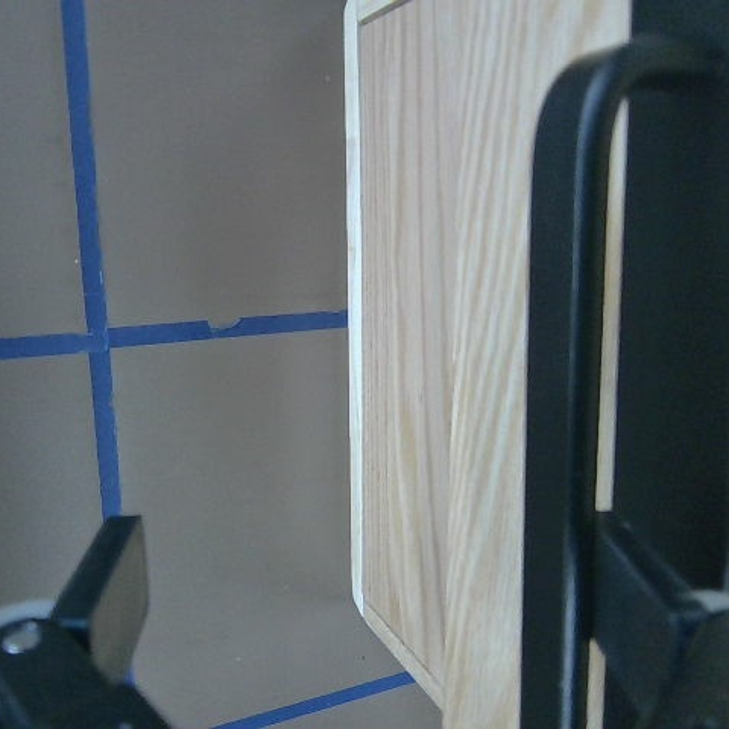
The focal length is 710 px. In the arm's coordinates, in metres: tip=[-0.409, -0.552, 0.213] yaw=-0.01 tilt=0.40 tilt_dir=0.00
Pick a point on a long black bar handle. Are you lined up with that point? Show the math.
Long black bar handle: pixel (571, 158)
Spot straight below the gripper: (174, 363)
Offset right in the image ≈ 0.024 m
Offset up in the image ≈ 0.078 m
Image right, in the arm's axes = (cos(yaw), sin(yaw)) = (cos(-0.01), sin(-0.01)) = (1.000, -0.010)
Image up, in the arm's axes = (-sin(yaw), cos(yaw)) = (0.010, 1.000)
Move = offset right × image right + offset up × image up = 0.024 × (1.000, -0.010) + 0.078 × (0.010, 1.000) = (0.025, 0.078) m
Target = tip + move = (-0.409, -0.552) + (0.025, 0.078) = (-0.384, -0.474) m
Length of the move = √(0.025² + 0.078²) = 0.082 m
Lined up (within 0.02 m)? 0.082 ≥ 0.02, so no
